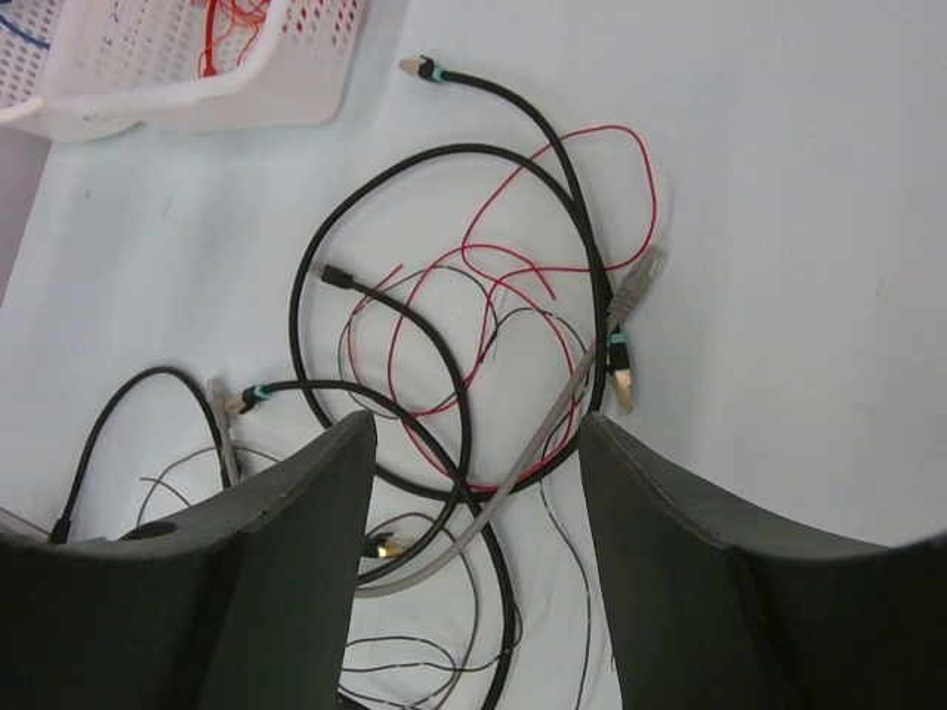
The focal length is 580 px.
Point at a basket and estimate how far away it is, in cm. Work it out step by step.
Position in the image: (123, 55)
Edges: (48, 65), (348, 65)
Span in the image = 348 - 48 = 300 px
Actual span ≈ 24.6 cm
Depth = focal length * actual span / span in the image = 580 * 24.6 / 300 = 47.6 cm
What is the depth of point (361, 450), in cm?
13.1
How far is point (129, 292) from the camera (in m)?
0.533
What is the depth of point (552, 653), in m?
0.308
